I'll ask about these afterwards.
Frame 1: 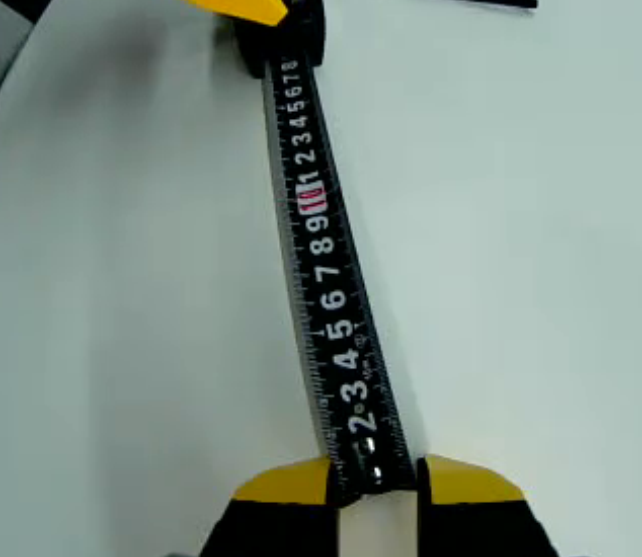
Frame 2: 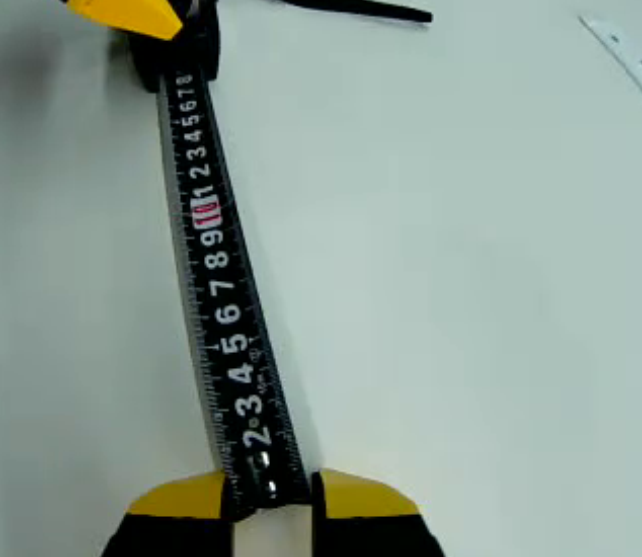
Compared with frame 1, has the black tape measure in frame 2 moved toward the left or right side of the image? left
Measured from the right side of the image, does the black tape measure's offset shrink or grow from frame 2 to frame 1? shrink
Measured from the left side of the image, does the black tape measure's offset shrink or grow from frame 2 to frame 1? grow
